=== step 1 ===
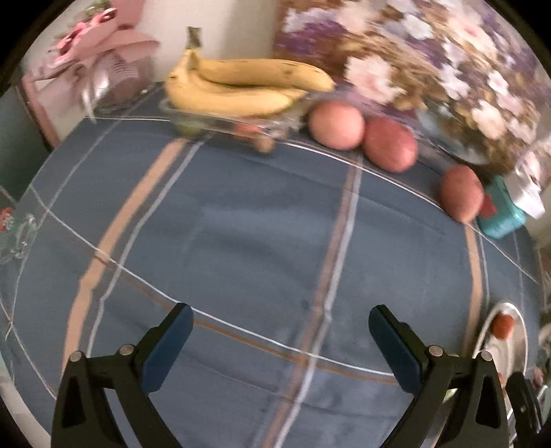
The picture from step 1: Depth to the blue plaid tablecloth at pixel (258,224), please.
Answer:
Approximately 0.194 m.
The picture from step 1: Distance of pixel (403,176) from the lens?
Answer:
Close to 0.246 m.
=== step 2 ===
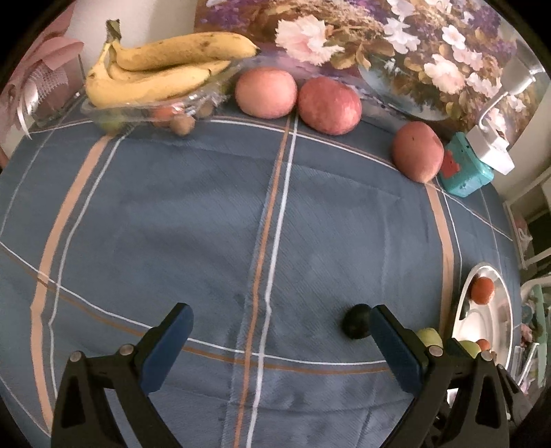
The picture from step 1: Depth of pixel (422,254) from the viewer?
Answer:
About 0.196 m.
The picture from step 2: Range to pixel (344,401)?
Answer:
0.129 m or so.
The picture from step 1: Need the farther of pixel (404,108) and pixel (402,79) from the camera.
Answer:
Pixel (404,108).
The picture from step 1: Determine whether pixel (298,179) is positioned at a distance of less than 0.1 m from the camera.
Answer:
no
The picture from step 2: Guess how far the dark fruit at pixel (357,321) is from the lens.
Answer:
Depth: 0.140 m.
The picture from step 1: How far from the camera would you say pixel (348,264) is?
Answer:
Close to 0.185 m.
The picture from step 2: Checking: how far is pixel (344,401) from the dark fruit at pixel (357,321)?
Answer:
Just about 0.071 m.
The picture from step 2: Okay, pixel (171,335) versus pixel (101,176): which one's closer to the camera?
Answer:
Pixel (171,335) is closer to the camera.
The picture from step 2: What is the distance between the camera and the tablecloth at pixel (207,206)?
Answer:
Looks like 0.165 m.
